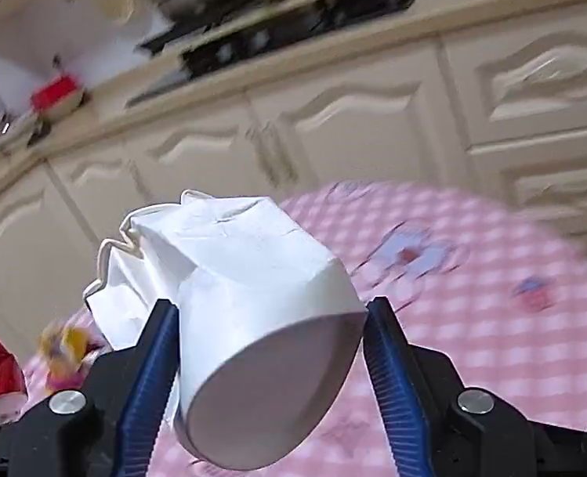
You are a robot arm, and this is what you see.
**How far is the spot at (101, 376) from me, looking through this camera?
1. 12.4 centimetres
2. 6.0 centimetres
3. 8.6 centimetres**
3

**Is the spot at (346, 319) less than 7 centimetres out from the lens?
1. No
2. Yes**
1

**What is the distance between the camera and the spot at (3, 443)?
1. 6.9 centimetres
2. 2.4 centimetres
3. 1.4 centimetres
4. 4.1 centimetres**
1

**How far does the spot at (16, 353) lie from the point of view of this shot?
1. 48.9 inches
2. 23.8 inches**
1

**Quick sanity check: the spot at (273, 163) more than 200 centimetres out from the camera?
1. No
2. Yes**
1

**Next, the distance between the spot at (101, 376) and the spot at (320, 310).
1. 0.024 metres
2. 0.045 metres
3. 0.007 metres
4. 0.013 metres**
2

